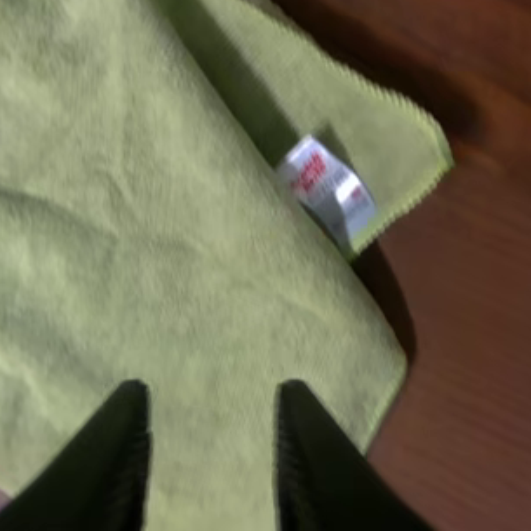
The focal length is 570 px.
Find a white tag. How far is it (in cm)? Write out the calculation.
Pixel: (324, 183)
Edges: (294, 148), (363, 229)
Span in the image = sqrt((363 - 294)**2 + (229 - 148)**2) = 106 px
Real span ~ 3.9 cm
Depth = focal length * real span / span in the image = 570 * 3.9 / 106 = 21.0 cm
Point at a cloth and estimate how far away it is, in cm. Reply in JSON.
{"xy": [53, 241], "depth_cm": 24.5}
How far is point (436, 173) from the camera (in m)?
0.193
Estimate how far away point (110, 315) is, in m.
0.243
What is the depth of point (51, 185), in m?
0.240
